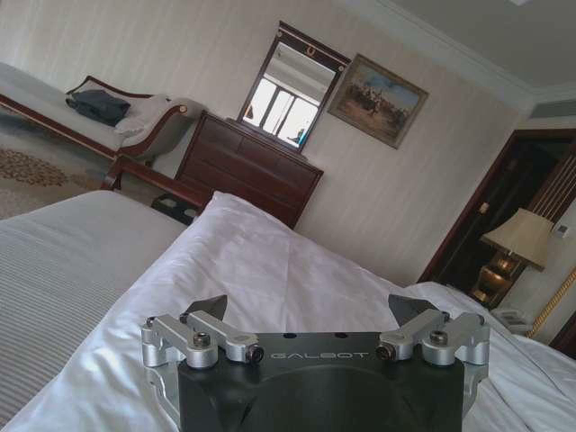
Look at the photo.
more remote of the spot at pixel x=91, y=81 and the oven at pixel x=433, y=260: Not in the image.
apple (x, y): No apple in view.
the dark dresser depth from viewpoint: 3.10 metres.
